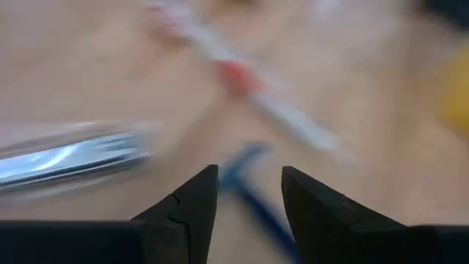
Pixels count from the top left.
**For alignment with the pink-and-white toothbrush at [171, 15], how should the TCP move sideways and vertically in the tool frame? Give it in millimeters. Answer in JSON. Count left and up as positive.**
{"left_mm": 59, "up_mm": 77}

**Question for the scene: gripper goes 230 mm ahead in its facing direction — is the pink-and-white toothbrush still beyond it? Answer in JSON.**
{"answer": false}

